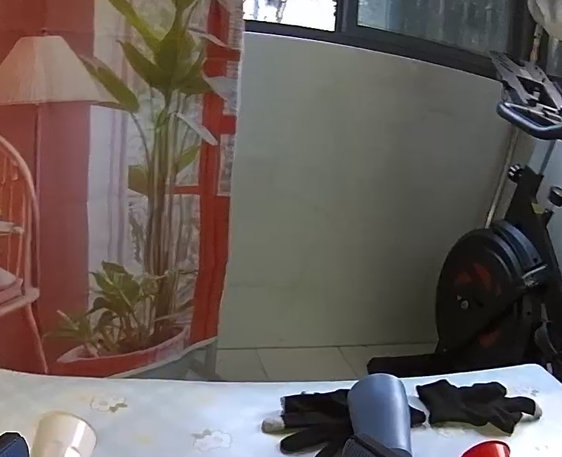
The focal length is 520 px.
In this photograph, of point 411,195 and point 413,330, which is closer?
point 411,195

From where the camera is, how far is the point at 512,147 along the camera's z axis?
168.4 centimetres

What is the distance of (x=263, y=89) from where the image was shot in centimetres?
143.0

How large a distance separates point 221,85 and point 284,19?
0.55 meters

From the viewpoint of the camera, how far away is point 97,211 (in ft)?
3.18

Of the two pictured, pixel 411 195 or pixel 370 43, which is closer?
pixel 370 43

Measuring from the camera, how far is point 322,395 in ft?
2.02

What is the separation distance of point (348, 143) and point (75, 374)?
3.302ft

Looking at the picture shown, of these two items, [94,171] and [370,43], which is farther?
[370,43]

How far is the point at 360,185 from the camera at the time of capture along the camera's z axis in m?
1.61

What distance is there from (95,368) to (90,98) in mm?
568

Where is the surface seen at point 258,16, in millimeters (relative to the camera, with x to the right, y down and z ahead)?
(-46, -641, 1497)

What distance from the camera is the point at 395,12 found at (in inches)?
65.33

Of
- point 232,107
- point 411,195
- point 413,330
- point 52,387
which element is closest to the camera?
point 52,387

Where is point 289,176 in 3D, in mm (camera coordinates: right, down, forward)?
(28, -151, 1532)

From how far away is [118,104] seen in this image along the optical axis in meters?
0.94

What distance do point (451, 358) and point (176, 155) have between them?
1.04 metres

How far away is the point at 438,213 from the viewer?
1.72 metres

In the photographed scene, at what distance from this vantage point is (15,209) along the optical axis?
82.8 cm

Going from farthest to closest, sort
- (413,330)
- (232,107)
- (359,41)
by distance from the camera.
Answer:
1. (413,330)
2. (359,41)
3. (232,107)

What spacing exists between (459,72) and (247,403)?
1383mm

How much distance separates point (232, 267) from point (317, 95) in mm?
566

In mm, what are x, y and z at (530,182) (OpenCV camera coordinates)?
(683, -146, 1315)
